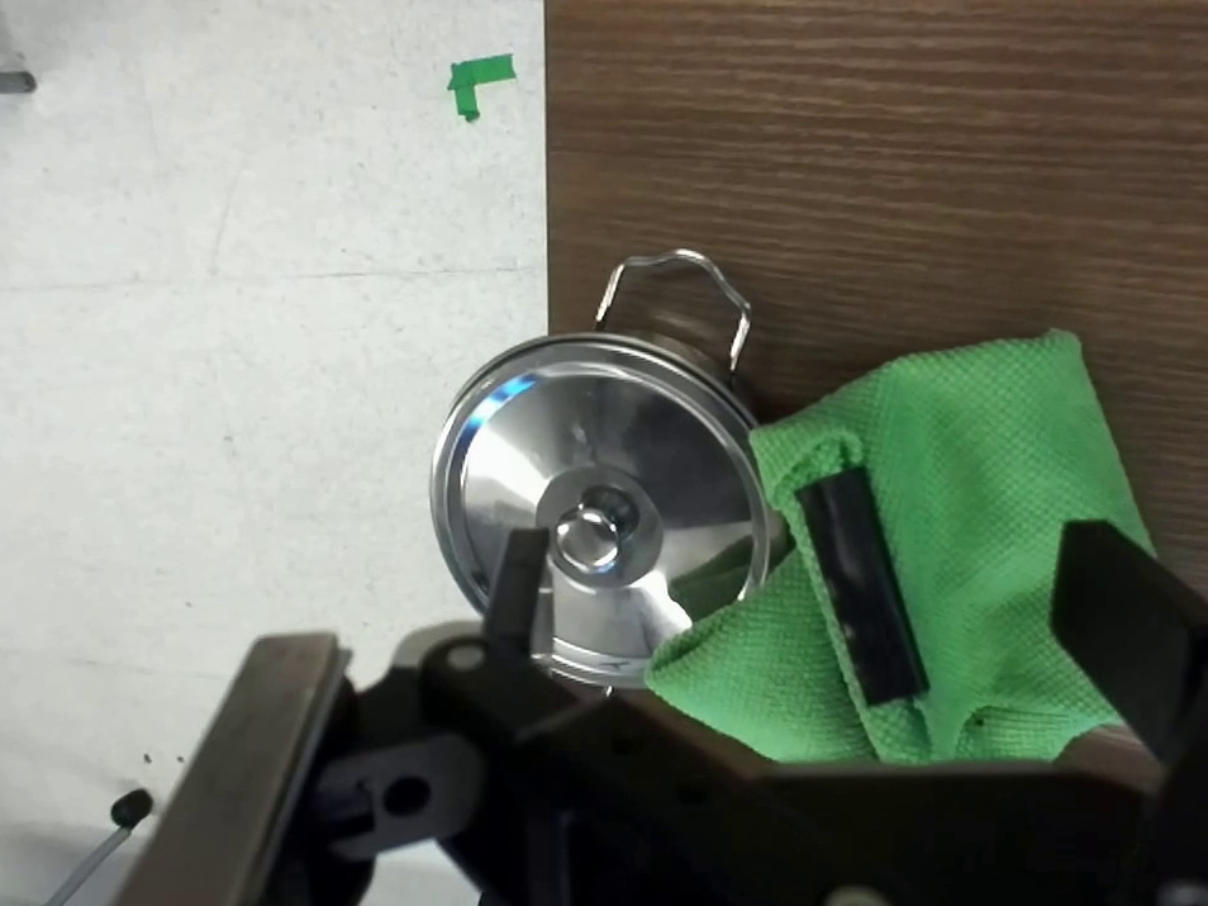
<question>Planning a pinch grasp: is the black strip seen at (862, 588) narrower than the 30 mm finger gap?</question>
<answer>yes</answer>
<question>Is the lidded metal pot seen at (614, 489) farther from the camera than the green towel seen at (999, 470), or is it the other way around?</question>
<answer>the lidded metal pot</answer>
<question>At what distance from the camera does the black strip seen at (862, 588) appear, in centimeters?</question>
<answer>21.3 cm</answer>
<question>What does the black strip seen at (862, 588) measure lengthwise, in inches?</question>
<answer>2.2 in</answer>
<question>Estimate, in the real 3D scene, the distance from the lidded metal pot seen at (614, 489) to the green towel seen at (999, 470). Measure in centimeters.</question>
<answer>10.4 cm</answer>
